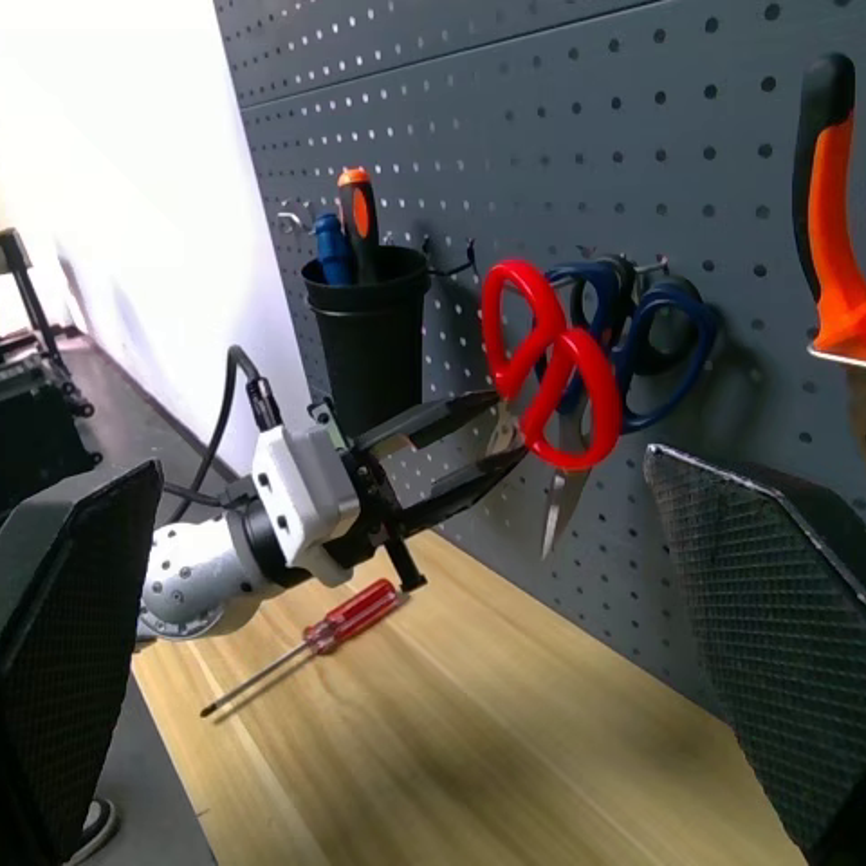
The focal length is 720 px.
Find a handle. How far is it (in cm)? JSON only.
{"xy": [358, 199], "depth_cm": 44.5}
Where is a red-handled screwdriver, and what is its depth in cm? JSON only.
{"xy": [374, 603], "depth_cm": 59.3}
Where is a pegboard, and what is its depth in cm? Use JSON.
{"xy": [634, 130], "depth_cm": 33.3}
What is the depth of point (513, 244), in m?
0.439
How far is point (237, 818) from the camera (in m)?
0.451
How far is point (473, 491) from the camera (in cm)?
37.7
